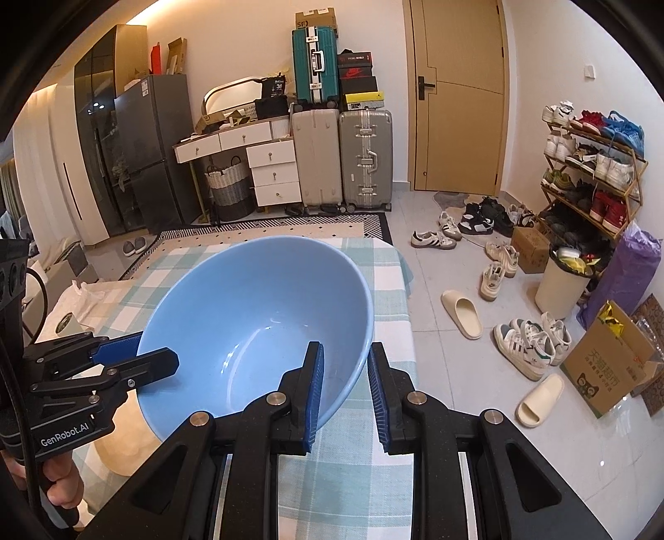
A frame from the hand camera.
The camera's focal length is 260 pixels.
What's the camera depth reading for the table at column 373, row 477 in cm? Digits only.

24.5

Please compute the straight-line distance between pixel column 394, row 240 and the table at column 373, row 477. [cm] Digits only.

149.8

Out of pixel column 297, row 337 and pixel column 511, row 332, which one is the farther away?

pixel column 511, row 332

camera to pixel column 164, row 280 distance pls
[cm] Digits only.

55.1

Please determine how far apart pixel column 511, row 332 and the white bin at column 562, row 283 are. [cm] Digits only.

37.5

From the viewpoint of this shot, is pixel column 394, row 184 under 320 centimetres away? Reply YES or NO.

YES

